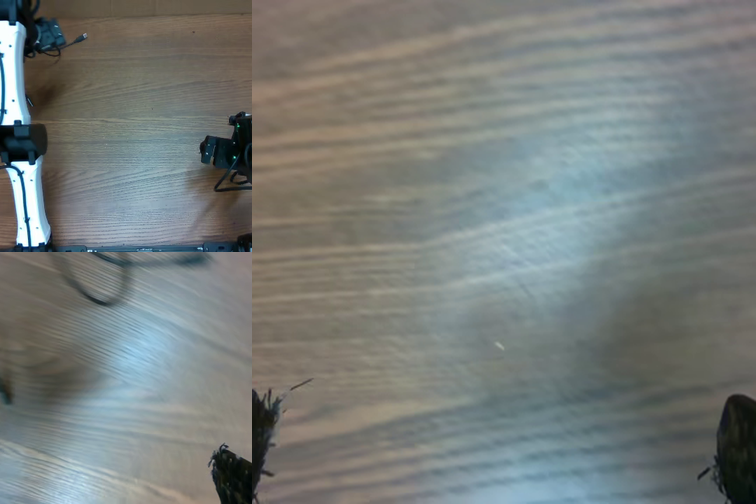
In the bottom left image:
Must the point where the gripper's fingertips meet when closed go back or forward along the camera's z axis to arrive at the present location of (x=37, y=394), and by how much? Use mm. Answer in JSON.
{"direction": "forward", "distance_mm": 177}

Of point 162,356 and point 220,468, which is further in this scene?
point 162,356

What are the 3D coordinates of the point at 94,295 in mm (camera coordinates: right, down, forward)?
(-38, -97, 265)

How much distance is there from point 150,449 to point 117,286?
21.4cm

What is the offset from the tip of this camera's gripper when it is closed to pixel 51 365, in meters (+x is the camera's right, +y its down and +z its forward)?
(-0.081, -0.050, 0.174)

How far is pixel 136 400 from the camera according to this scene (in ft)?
0.977

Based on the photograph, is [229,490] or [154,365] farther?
[154,365]

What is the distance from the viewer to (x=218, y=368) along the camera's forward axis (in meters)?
0.311

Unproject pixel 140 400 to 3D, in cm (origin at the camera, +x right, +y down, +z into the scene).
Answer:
(1.8, 2.9, 29.9)

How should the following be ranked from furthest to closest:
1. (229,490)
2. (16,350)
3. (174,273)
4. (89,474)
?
(89,474) > (174,273) > (16,350) > (229,490)

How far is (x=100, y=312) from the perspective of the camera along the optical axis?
0.884 feet

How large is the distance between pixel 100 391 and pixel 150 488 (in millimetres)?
159

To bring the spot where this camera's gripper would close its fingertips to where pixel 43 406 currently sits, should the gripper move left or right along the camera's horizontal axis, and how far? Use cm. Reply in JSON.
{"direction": "left", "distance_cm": 9.3}

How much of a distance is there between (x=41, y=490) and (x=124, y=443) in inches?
5.07

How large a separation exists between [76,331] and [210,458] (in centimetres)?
25.5

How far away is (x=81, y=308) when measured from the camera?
264 millimetres

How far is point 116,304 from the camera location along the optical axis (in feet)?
0.890

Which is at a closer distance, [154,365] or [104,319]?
[104,319]

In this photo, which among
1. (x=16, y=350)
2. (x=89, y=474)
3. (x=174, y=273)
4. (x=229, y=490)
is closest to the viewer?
(x=229, y=490)

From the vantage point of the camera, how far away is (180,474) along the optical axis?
1.082 ft

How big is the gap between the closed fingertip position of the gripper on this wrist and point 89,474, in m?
0.234

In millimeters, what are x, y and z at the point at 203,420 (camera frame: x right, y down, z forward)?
(105, 59, 321)

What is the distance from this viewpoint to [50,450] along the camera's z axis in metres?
0.287

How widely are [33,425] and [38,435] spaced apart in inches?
0.57

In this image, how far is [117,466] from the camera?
1.014 ft

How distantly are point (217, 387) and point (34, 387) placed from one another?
0.781ft

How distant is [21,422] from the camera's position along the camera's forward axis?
27.4 centimetres
